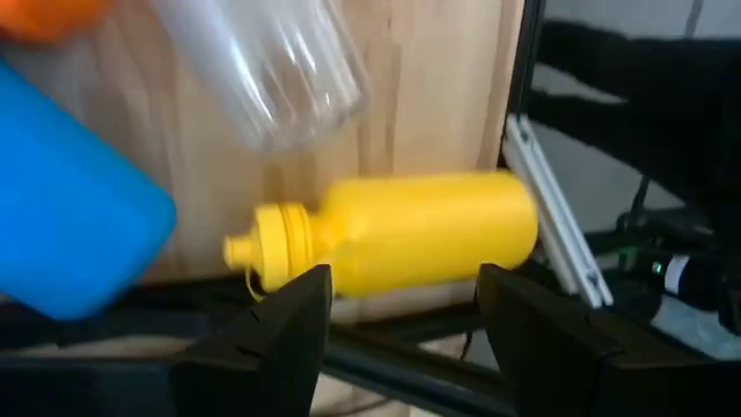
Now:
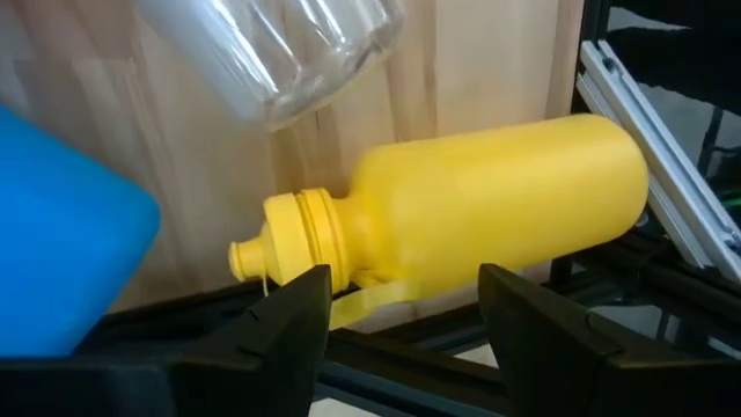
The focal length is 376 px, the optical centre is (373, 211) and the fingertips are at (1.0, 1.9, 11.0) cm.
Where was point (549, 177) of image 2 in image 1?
[465, 216]
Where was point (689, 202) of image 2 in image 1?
[566, 244]
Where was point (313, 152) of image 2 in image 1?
[293, 173]
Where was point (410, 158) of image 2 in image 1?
[367, 190]
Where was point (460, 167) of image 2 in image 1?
[402, 201]
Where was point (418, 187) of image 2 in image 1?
[370, 212]
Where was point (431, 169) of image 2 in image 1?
[381, 200]
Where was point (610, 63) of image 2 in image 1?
[526, 135]
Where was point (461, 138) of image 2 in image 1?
[406, 180]
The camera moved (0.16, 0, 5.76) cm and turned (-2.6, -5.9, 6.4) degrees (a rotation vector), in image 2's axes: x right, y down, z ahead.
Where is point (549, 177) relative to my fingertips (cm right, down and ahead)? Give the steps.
Match in image 1: (465, 216)
Lens distortion: small
With the camera's turn undone = (465, 216) rotated by (2.6, 5.9, -6.4) degrees = (506, 186)
Shift in x = 506 - 549 = -43 px
Pixels from centre = 506 - 373 = 133 px
Depth = (focal length * move right - pixels from centre * move ahead) / shift = (376 * 0.16 - 133 * 5.76) / (-43) = (60.16 - 766.08) / (-43) = -705.92 / (-43) = 16.4 cm
Right of the camera = (x - centre x) * depth / focal length = (549 - 373) * 16.4 / 376 = 7.7 cm
Down from the camera = (y - centre y) * depth / focal length = (177 - 211) * 16.4 / 376 = -1.5 cm
Offset = (right, down, depth) - fingertips = (7.7, -1.5, 16.4) - (1.0, 1.9, 11.0) = (6.7, -3.4, 5.4) cm
Between the fingers? no
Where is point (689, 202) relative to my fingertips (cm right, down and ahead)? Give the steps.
Match in image 1: (566, 244)
Lens distortion: small
With the camera's turn undone = (566, 244) rotated by (2.6, 5.9, -6.4) degrees = (619, 203)
Shift in x = 619 - 689 = -70 px
Pixels from centre = 619 - 373 = 246 px
Depth = (focal length * move right - pixels from centre * move ahead) / shift = (376 * 0.16 - 246 * 5.76) / (-70) = (60.16 - 1416.96) / (-70) = -1356.8 / (-70) = 19.4 cm
Right of the camera ~ 16.5 cm
Down from the camera ~ -0.5 cm
Offset = (right, down, depth) - fingertips = (16.5, -0.5, 19.4) - (1.0, 1.9, 11.0) = (15.5, -2.4, 8.4) cm
Between the fingers? no
